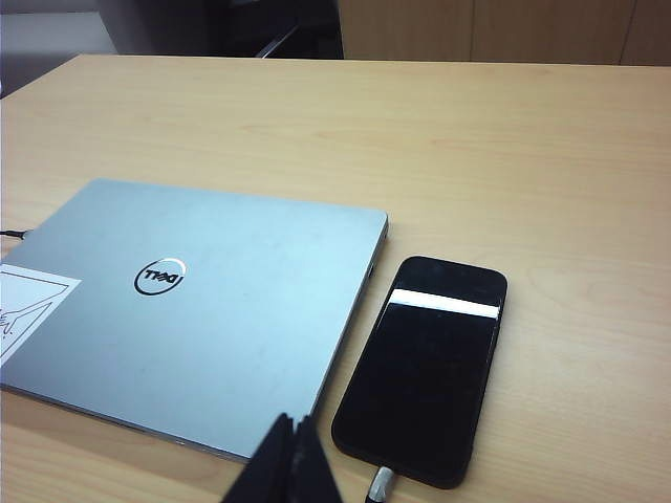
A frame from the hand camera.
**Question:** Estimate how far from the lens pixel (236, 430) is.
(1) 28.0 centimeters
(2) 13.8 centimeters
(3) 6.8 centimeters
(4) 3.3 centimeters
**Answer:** 1

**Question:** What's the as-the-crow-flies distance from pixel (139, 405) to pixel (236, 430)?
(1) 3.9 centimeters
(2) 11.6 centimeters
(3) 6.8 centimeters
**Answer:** 3

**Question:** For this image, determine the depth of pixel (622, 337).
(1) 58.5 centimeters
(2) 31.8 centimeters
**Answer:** 2

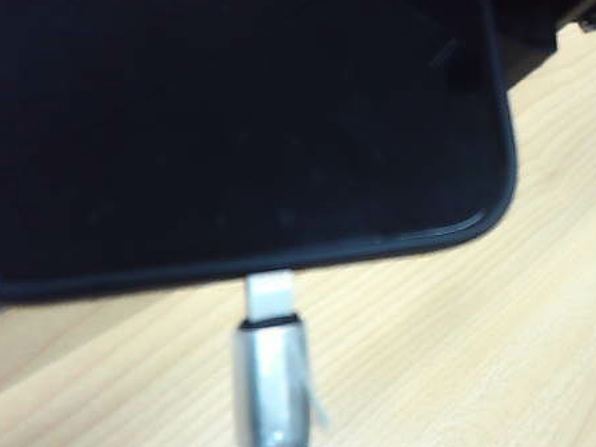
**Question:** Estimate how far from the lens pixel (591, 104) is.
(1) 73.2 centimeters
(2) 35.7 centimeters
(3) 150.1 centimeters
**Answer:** 2

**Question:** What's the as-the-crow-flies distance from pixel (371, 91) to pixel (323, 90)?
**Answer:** 0.7 centimeters.

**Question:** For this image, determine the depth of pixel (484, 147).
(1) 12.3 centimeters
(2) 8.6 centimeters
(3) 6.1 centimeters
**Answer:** 2

